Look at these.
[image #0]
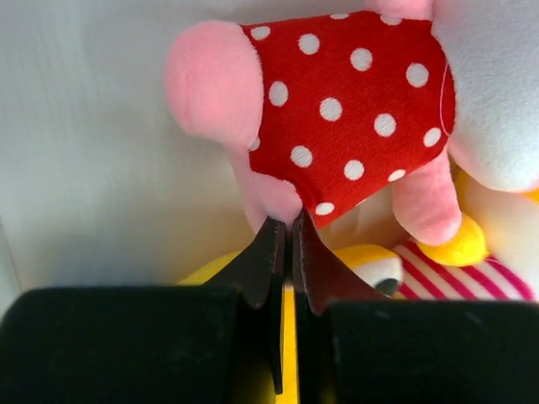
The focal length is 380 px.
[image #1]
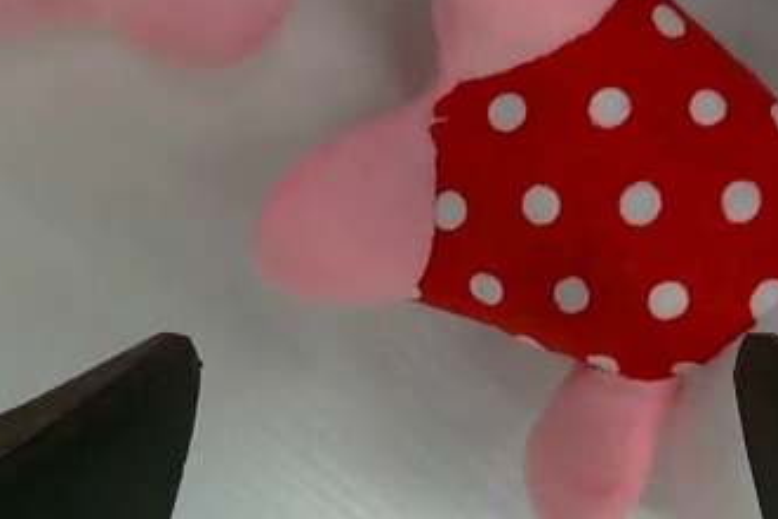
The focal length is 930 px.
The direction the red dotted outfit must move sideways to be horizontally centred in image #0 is left.
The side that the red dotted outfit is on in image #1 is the right.
